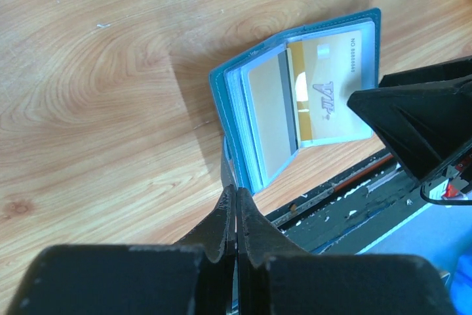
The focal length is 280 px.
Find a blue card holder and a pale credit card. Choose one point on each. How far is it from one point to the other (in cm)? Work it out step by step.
Blue card holder: pixel (242, 164), depth ≈ 19.9 cm
Pale credit card: pixel (325, 77), depth ≈ 21.6 cm
Difference in the image plane ≈ 9.2 cm
Depth difference = 21.6 - 19.9 = 1.7 cm
Distance = √(difference in the image plane² + depth difference²) = √(9.2² + 1.7²) = 9.4 cm
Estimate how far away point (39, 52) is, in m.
0.15
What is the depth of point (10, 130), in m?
0.16
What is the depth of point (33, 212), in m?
0.18
